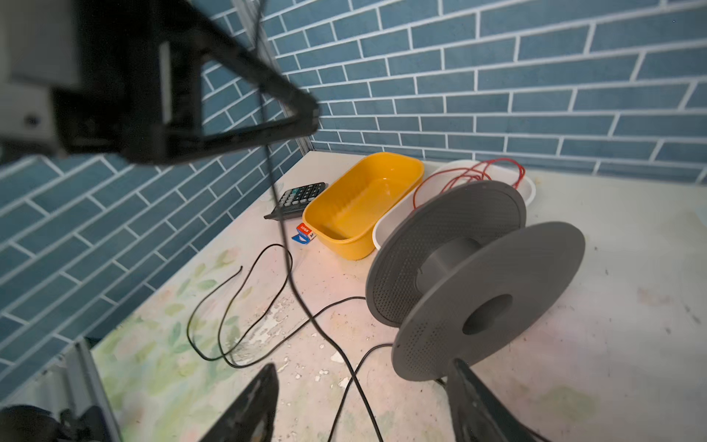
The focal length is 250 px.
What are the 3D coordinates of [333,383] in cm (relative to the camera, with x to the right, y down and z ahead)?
(-3.5, 18.9, 33.2)

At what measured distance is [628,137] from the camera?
0.407 metres

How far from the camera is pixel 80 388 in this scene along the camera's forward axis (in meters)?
0.448

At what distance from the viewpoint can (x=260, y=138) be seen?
12.6 centimetres

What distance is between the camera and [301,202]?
0.603 metres

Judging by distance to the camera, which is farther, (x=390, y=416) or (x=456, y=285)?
(x=390, y=416)

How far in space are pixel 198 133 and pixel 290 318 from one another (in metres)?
0.359

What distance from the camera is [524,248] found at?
0.597 feet

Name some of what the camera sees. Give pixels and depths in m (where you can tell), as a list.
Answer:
- red-and-blue packet (305, 231)
- black cable (291, 272)
- yellow tub (344, 237)
- table (631, 267): 0.323 m
- upright grey spool (516, 267): 0.193 m

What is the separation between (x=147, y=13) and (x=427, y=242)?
221mm

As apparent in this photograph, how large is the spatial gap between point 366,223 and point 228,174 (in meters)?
0.452

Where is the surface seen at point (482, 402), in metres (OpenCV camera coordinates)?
(0.035, 0.046, 0.071)

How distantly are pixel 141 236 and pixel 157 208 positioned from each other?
0.067 metres

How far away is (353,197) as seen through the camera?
0.578m

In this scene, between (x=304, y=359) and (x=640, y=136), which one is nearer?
(x=304, y=359)

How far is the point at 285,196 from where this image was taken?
2.133 feet

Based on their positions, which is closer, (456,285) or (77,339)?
(456,285)

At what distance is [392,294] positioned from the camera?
0.264 m
